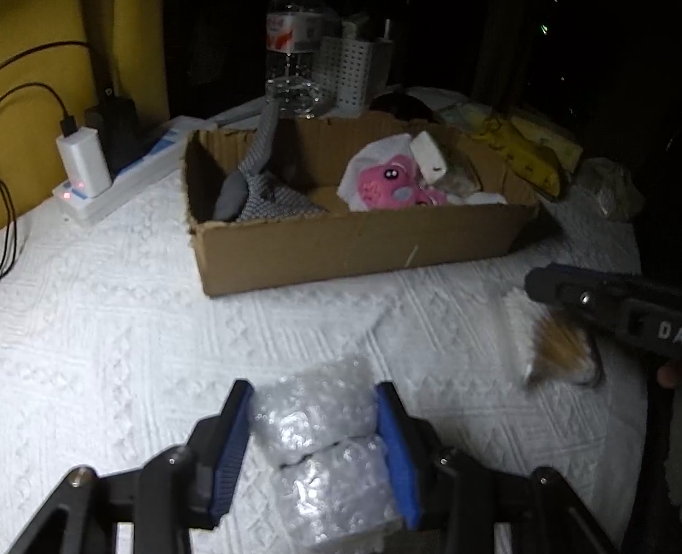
### How far is the pink plush seen at x=385, y=183 from where the picture was taken? No need to be exact. Say it as you would aloud.
Two hundred sixty millimetres

### Which is closer to where the photo was taken from, the white basket seen at x=352, y=74 or the grey cloth seen at x=258, y=191?
The grey cloth

### Determine the distance from the white basket seen at x=352, y=74 to the pink plush seen at x=385, y=183. No need to be exact. Say it as you would aloud.
Two hundred eighty-four millimetres

